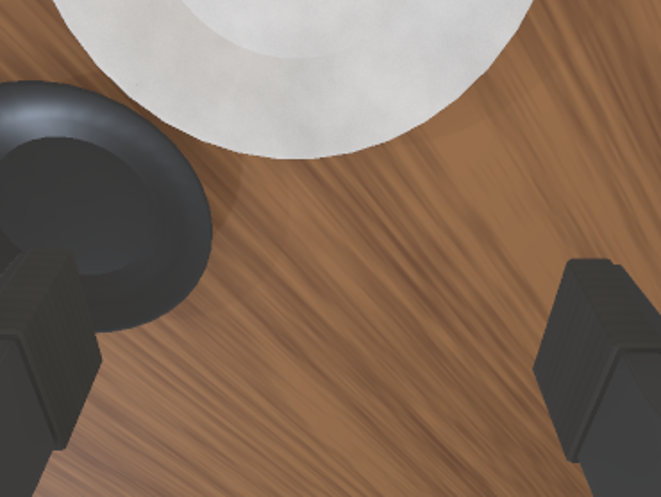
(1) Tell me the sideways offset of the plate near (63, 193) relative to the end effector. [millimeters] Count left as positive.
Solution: 156
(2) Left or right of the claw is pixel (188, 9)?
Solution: left
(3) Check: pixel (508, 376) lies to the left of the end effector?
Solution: no
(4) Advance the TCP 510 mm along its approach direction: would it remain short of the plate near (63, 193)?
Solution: no
